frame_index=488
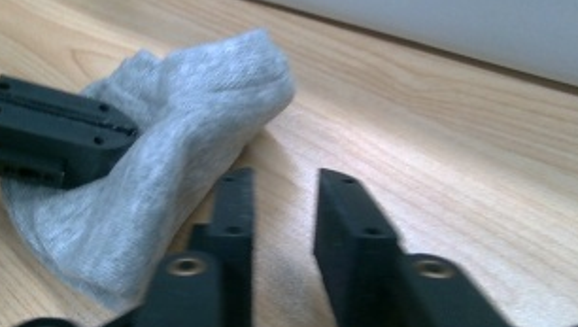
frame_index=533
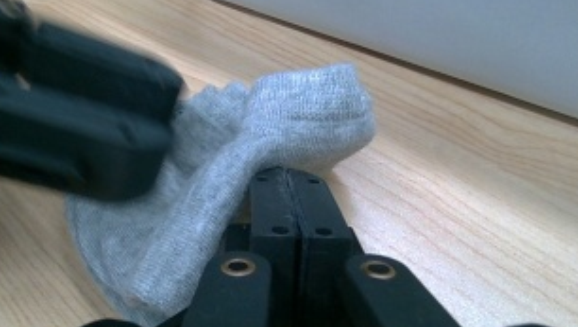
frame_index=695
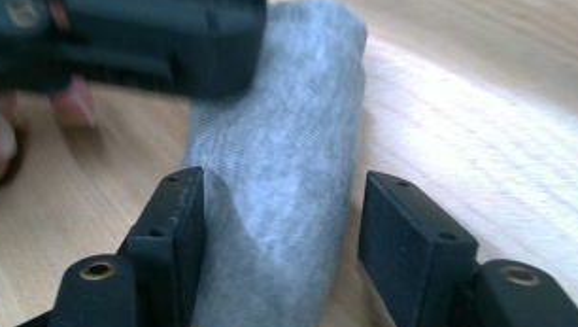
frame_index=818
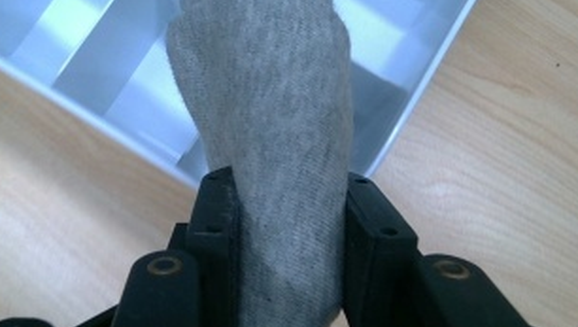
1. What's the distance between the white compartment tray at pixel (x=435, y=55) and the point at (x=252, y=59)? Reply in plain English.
That's roughly 93mm.
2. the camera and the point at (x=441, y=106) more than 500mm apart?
no
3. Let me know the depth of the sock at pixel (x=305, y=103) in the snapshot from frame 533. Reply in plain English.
The sock at pixel (x=305, y=103) in the snapshot from frame 533 sits about 92mm away.
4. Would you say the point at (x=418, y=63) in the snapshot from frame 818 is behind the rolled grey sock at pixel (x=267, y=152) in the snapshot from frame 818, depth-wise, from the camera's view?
yes
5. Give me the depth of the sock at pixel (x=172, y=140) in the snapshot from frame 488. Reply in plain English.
91mm or so.
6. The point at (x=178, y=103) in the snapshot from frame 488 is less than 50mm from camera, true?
no
